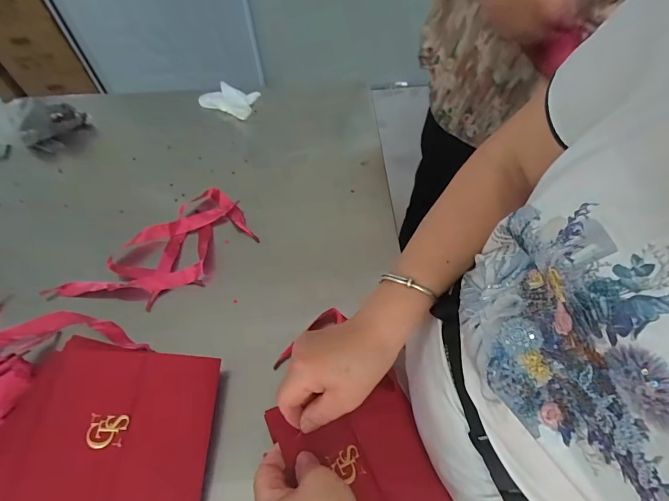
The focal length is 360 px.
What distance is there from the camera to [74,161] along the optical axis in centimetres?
65.4

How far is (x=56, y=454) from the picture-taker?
316 millimetres

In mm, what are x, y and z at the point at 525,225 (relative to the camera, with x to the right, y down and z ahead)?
(115, -15, 220)

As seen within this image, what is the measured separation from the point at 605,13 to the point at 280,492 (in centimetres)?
64.2

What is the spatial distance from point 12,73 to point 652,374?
254.2 centimetres

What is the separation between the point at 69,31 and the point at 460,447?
228.4 cm

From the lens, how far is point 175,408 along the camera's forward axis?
353 mm

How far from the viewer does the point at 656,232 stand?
157mm

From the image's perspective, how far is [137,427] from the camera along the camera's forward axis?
13.24 inches

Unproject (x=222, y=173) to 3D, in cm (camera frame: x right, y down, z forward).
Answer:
(-18.1, -12.5, 59.1)

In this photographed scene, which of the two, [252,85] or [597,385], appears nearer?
[597,385]

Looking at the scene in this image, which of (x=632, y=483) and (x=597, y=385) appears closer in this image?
(x=632, y=483)

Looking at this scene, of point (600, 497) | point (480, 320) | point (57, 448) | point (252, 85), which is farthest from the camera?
point (252, 85)

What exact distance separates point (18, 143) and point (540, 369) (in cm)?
79.0

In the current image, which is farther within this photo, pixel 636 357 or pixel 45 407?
pixel 45 407

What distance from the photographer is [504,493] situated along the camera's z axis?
0.262 m

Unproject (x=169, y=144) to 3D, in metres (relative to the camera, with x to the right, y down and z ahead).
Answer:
(-0.280, -0.181, 0.620)

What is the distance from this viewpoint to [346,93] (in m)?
0.695

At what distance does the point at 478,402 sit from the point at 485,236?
135 mm

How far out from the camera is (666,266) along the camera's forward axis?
156 millimetres

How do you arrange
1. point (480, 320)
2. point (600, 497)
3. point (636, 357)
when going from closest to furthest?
point (636, 357) → point (600, 497) → point (480, 320)

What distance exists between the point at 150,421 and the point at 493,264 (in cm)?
33.7

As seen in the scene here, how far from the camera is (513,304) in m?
0.257
